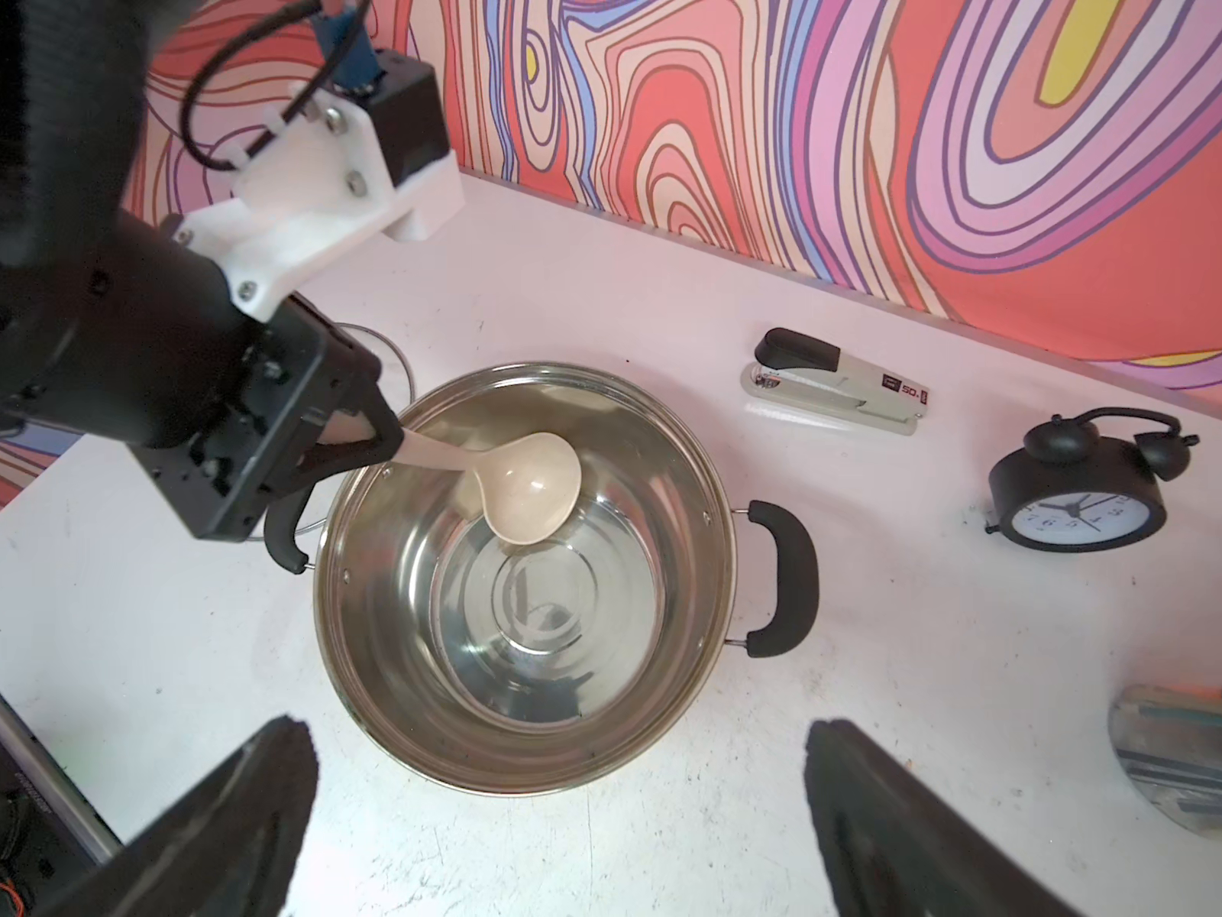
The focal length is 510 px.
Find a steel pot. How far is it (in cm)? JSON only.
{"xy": [514, 663], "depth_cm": 39.9}
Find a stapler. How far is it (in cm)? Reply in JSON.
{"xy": [804, 374], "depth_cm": 45.7}
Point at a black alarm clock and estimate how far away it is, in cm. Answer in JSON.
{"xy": [1074, 488], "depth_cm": 34.5}
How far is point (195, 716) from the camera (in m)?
0.41
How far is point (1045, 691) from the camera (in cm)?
35.9
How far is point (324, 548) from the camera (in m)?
0.33
